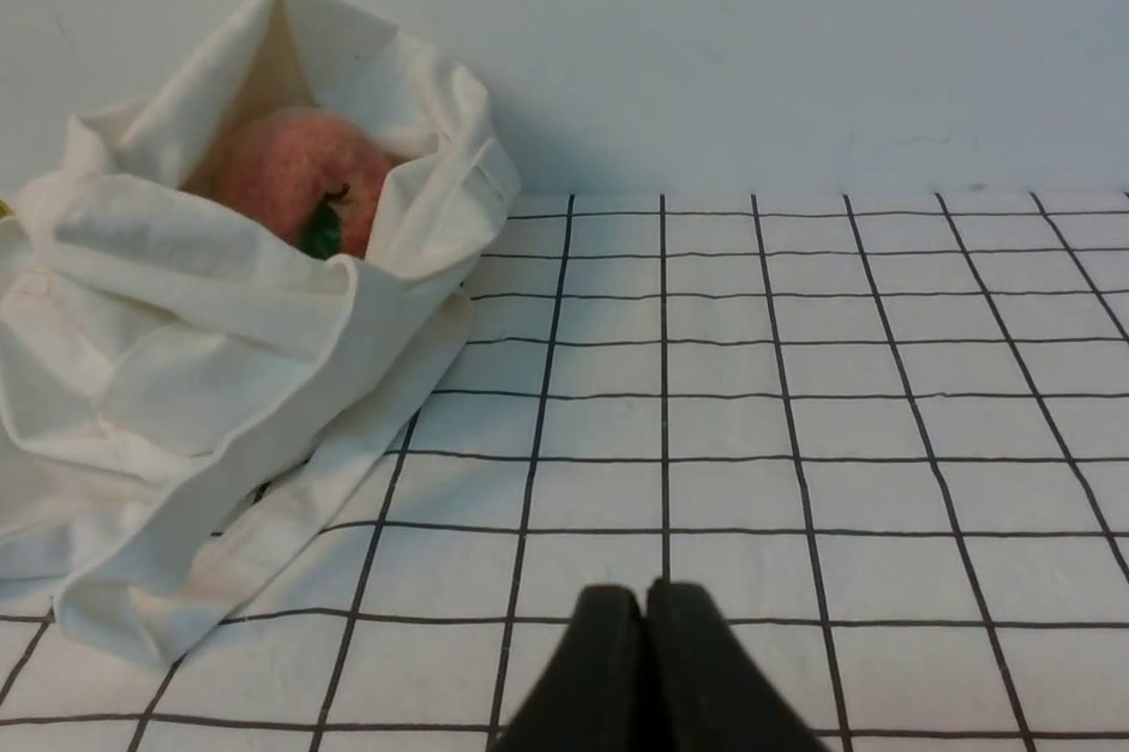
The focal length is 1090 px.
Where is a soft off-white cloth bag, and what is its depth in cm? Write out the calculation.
Location: (203, 355)
Endpoints: (23, 192), (380, 453)
Apparent size = √((380 - 23)² + (453 - 192)²) = 442 px
Real size ≈ 15.5 cm
Depth = focal length × real size / apparent size = 1090 × 15.5 / 442 = 38.2 cm
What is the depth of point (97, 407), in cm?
37.8
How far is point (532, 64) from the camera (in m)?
0.561
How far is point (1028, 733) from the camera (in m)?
0.304
